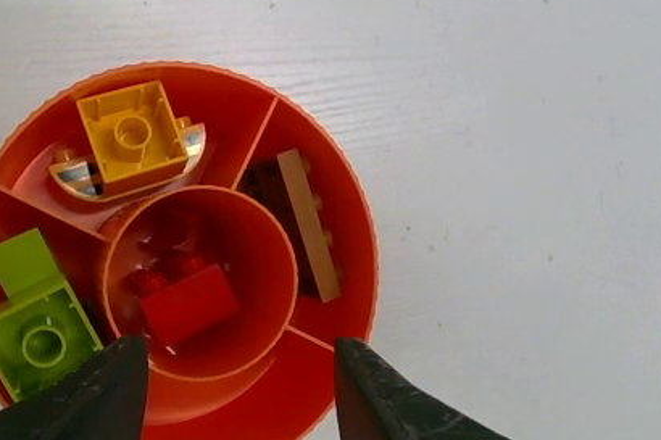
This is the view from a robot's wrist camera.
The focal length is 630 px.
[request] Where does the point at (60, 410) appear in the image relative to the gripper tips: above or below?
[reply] The point at (60, 410) appears below the gripper tips in the image.
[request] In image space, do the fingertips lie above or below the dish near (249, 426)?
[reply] The fingertips appear above the dish near (249, 426) in the picture.
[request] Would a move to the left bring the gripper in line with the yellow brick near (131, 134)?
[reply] yes
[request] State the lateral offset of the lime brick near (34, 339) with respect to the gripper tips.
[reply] 2.6 inches to the left or so.
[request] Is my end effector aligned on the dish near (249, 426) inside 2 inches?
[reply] no
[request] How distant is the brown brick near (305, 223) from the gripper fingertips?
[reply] Looks like 4.5 inches.
